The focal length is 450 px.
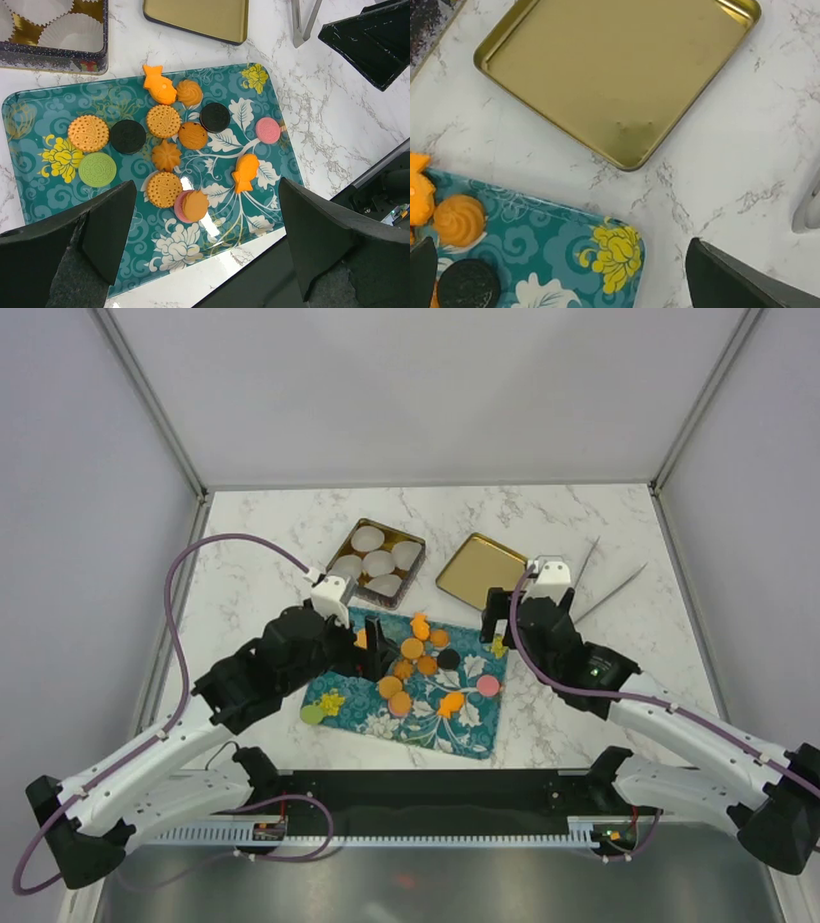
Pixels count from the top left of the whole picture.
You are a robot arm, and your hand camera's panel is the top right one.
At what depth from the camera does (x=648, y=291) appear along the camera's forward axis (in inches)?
12.39

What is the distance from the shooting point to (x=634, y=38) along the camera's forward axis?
0.38 meters

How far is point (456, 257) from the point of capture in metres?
0.32

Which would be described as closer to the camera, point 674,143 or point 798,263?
point 798,263

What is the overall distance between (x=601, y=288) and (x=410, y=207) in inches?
6.10

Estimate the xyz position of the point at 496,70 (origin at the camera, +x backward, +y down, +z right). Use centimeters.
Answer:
(-37.9, -7.1, -10.1)

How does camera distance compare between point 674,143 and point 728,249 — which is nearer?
point 728,249

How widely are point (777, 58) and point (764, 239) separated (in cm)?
14.4

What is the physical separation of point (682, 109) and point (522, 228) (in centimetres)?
15.0

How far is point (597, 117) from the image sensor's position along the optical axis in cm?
35.9

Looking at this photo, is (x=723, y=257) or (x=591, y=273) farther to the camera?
(x=591, y=273)

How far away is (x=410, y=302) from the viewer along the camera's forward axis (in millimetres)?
118

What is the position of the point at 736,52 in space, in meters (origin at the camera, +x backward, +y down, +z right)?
(-0.376, -0.080, 0.095)

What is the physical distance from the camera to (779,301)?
0.312 feet

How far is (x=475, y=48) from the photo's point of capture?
39.2cm

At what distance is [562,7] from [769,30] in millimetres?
172

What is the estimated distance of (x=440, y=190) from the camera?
1.125 ft
